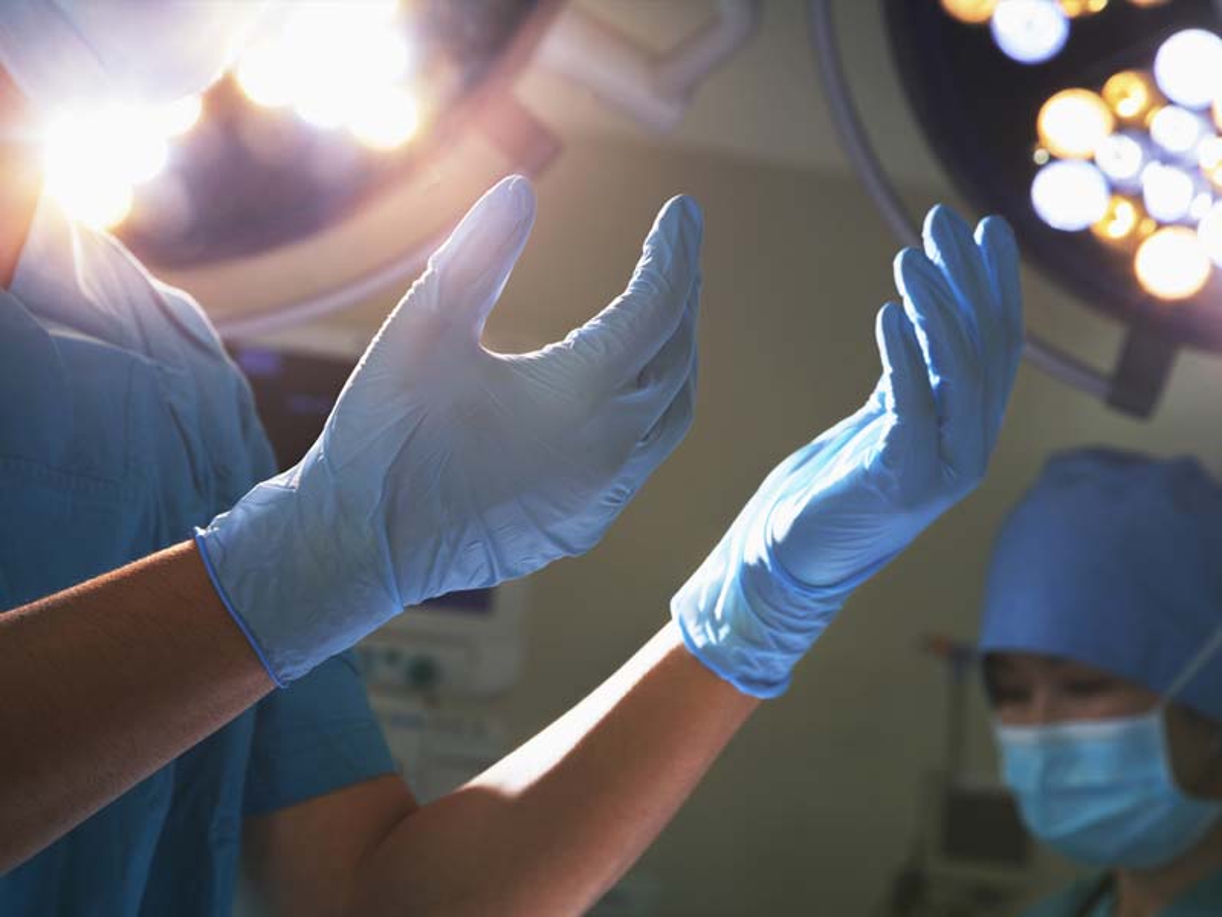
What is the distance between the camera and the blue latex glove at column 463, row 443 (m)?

about 0.798 m

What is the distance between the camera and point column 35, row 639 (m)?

about 0.720 m

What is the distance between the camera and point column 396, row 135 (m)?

about 1.086 m

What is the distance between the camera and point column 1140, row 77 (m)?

about 1.108 m

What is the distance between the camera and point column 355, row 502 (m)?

about 0.786 m

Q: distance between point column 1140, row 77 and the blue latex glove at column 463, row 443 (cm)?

about 48.2 cm

